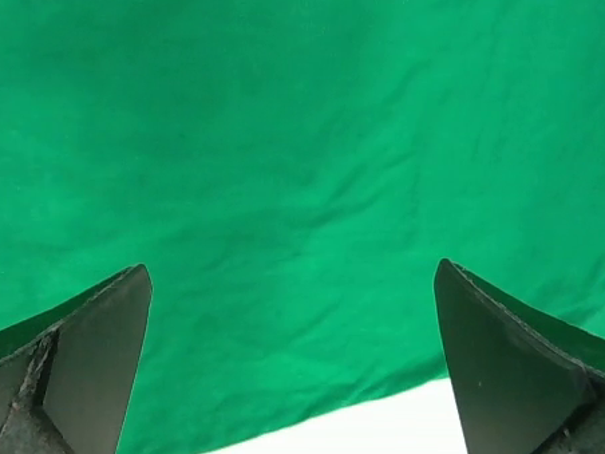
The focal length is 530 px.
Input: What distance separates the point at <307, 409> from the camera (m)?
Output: 0.339 m
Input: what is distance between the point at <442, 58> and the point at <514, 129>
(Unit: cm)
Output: 7.3 cm
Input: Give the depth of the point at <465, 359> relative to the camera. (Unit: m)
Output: 0.124 m
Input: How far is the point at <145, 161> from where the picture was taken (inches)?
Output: 9.7 in
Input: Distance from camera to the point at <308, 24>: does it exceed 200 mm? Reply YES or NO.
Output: YES
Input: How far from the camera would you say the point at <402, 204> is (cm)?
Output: 31.0 cm
